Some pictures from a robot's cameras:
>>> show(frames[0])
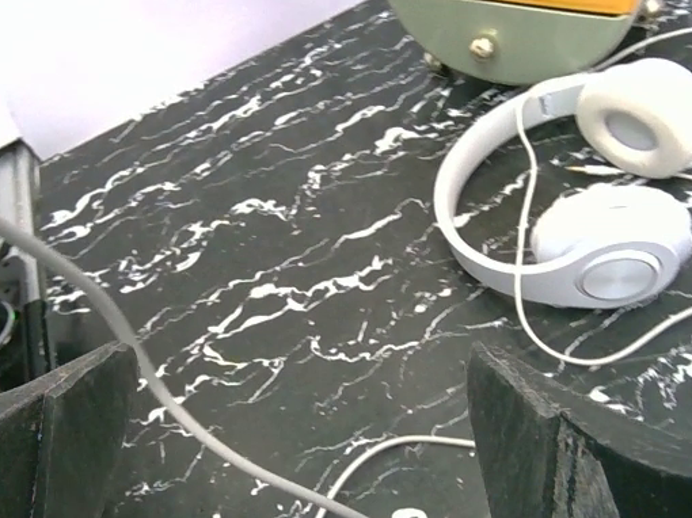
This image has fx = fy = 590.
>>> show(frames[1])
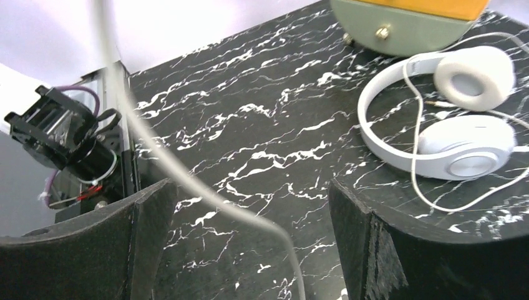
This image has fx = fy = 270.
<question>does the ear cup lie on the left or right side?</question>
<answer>Right</answer>
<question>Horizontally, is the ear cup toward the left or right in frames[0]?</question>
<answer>Right</answer>
